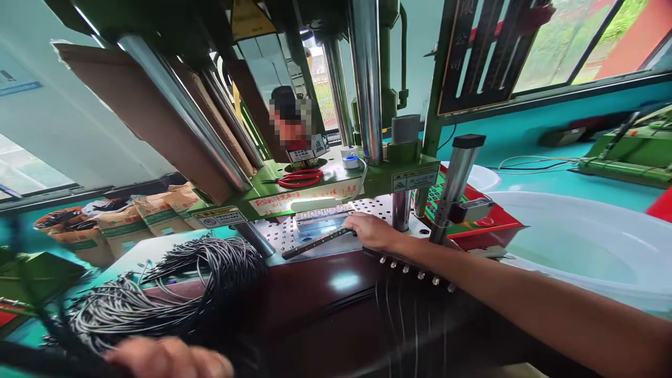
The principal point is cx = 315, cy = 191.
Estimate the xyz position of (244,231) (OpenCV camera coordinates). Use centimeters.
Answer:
(-16.4, 12.3, 39.1)

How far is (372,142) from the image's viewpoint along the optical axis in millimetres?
289

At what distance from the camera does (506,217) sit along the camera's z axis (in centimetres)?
43.6

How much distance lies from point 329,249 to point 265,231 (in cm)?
22.1

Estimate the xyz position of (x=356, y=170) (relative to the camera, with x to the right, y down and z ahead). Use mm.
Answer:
(80, -53, 322)

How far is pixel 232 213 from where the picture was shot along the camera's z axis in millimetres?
306

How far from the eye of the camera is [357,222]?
1.133ft

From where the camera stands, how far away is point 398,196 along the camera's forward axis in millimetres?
362

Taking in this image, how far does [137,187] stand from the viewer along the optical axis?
1.840 metres

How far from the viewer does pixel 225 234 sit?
61.5cm

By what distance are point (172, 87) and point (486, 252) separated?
778 millimetres

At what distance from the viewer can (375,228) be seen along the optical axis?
1.025ft

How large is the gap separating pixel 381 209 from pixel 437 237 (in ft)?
0.618

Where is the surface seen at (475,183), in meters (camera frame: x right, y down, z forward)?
(0.999, -0.063, 1.043)

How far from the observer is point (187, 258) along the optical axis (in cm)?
50.1
